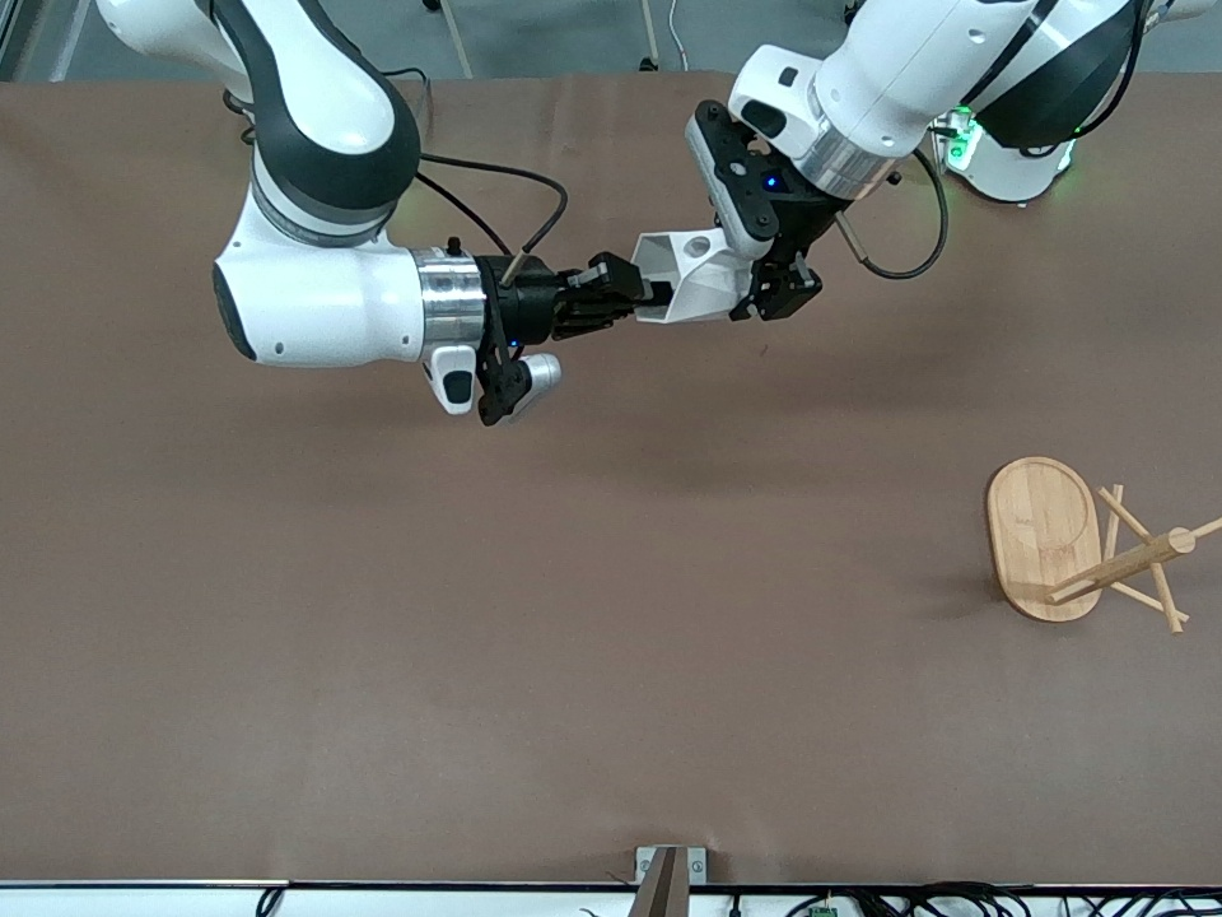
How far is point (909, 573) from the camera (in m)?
1.082
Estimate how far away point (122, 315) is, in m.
1.246
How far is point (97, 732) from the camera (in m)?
1.032
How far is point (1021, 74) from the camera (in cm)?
55.6
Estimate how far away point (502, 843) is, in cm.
98.0
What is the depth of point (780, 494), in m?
1.125
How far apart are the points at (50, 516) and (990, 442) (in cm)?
129.3
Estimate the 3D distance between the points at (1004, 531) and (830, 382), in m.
0.307
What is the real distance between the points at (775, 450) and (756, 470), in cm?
4.0
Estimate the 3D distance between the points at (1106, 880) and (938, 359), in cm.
68.0
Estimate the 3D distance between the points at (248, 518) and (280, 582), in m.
0.105
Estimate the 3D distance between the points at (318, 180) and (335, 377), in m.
0.734
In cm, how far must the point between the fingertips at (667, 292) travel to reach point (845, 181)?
21.8
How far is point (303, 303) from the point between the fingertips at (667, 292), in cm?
32.1
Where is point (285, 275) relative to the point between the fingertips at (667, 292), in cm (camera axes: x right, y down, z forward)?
-26.2, 2.8, -19.8
